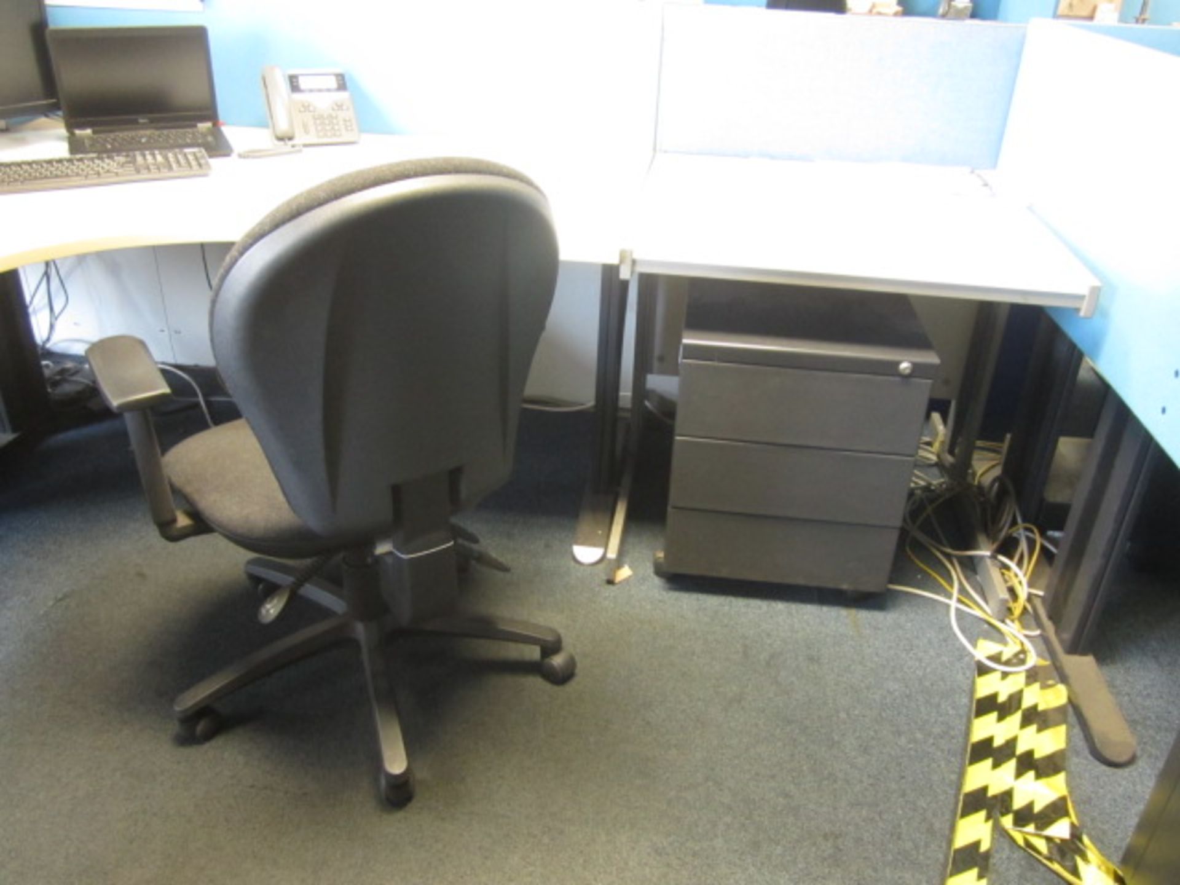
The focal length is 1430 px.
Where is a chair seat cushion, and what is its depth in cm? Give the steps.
Location: (239, 492)
Endpoints: (185, 440), (308, 556)
Size in pixels = √((308 - 185)² + (556 - 440)²) = 169 px
True size ≈ 26.2 cm
Distance = focal length · true size / size in pixels = 1430 · 26.2 / 169 = 221.7 cm
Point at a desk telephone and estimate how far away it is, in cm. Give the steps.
Location: (310, 106)
Endpoints: (262, 85), (359, 129)
Size in pixels = √((359 - 262)² + (129 - 85)²) = 107 px
True size ≈ 22.1 cm
Distance = focal length · true size / size in pixels = 1430 · 22.1 / 107 = 295.4 cm
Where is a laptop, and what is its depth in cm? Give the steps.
Location: (136, 88)
Endpoints: (53, 67), (216, 110)
Size in pixels = √((216 - 53)² + (110 - 67)²) = 169 px
True size ≈ 34.6 cm
Distance = focal length · true size / size in pixels = 1430 · 34.6 / 169 = 292.8 cm
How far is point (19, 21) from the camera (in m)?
2.90
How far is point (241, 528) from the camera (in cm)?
216.7
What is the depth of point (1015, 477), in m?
2.95
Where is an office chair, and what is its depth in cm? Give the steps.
Location: (356, 413)
Endpoints: (206, 739), (423, 163)
Size in pixels = √((423 - 206)² + (739 - 163)²) = 616 px
True size ≈ 88.1 cm
Distance = focal length · true size / size in pixels = 1430 · 88.1 / 616 = 204.5 cm
